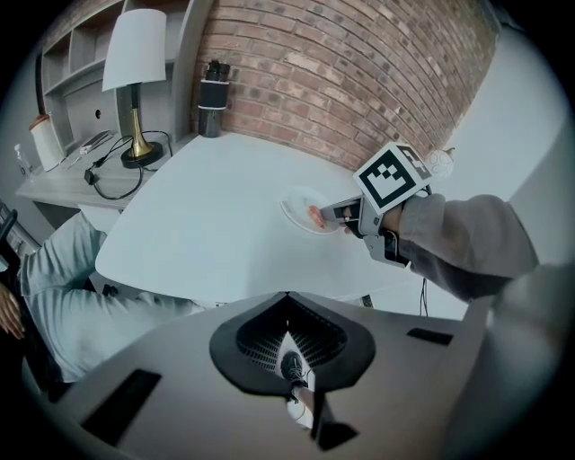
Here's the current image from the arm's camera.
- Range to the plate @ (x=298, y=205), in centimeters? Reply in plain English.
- Looking through the camera, the plate @ (x=298, y=205) is about 29.3 cm away.
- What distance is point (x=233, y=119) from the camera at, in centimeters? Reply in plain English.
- Measured from the camera, point (x=233, y=119) is 43.3 cm away.
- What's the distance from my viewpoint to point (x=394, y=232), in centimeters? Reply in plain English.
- From where the picture was taken, point (x=394, y=232) is about 15.3 cm away.
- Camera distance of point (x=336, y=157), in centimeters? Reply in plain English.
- In camera coordinates, point (x=336, y=157) has a depth of 60.5 cm.
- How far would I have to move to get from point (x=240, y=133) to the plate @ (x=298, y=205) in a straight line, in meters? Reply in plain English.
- Measured point to point, point (x=240, y=133) and the plate @ (x=298, y=205) are 0.450 m apart.
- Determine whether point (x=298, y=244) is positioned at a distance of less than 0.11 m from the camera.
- no
